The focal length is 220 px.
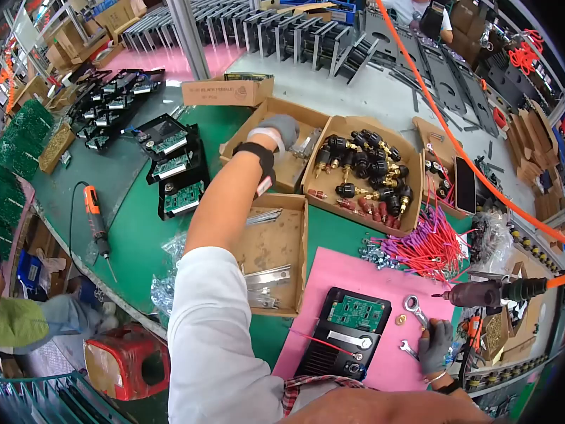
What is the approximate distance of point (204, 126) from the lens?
1.750ft

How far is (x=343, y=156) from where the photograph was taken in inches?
18.48

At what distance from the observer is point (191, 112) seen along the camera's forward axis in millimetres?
554

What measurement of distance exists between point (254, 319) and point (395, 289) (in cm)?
29.8

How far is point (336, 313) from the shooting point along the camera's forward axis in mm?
355

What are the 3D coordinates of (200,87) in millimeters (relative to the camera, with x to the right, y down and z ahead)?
(-175, -271, 391)

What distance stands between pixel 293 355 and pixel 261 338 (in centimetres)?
7.3

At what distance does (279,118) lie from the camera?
0.364m

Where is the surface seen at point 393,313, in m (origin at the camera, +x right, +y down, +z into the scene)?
(0.236, 0.211, 0.376)

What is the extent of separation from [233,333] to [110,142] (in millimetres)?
710

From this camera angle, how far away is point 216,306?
7.45 inches

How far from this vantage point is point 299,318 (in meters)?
0.372

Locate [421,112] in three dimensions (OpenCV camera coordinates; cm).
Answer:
(49.1, -33.8, 58.3)

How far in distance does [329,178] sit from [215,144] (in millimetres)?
290

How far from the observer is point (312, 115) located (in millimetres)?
468

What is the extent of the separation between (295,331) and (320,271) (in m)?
0.126

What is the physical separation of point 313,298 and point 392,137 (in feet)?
1.417

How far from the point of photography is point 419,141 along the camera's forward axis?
0.532 m

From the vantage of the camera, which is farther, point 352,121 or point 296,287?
point 352,121
